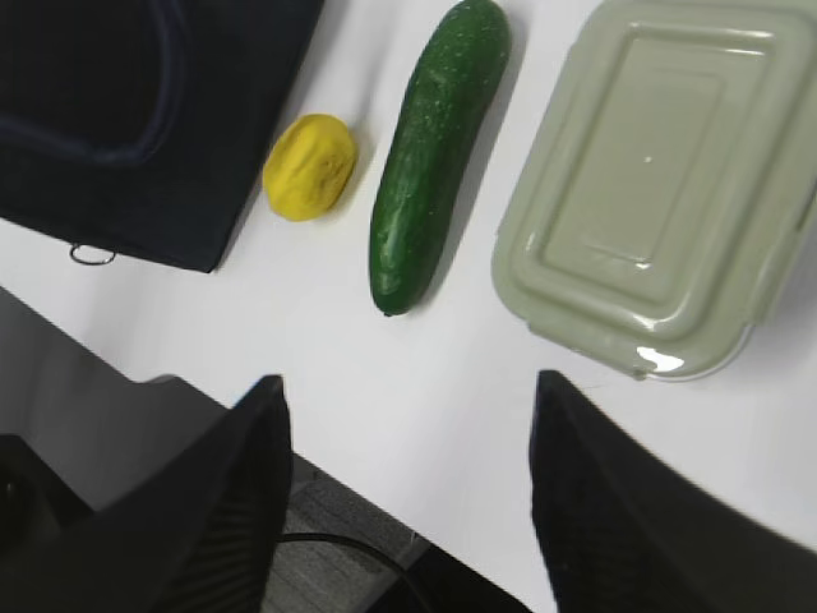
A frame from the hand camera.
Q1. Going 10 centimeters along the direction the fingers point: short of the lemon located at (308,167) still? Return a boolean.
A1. True

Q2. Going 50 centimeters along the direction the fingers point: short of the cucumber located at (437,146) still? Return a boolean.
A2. False

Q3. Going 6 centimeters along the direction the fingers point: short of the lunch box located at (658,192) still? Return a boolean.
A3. True

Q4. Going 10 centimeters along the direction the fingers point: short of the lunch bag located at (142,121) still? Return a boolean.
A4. True

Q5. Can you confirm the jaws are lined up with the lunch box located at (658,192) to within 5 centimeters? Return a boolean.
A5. False

